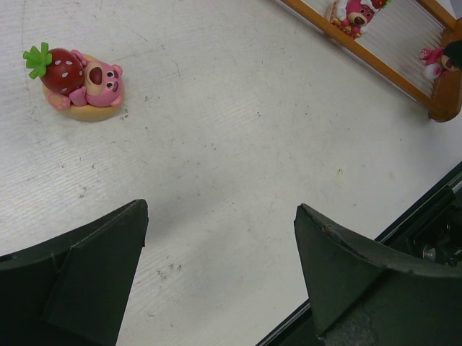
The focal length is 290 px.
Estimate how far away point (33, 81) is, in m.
0.232
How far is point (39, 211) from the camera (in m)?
0.224
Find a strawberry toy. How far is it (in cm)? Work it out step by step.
Pixel: (56, 66)
Opposite edges: (43, 84), (66, 49)
Span in the image = √((66 - 43)² + (84 - 49)²) = 42 px
Physical span ≈ 2.9 cm
Depth = focal length × physical span / span in the image = 290 × 2.9 / 42 = 20.0 cm
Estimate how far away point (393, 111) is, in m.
0.421
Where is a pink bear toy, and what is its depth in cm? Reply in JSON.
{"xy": [102, 90], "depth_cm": 22.1}
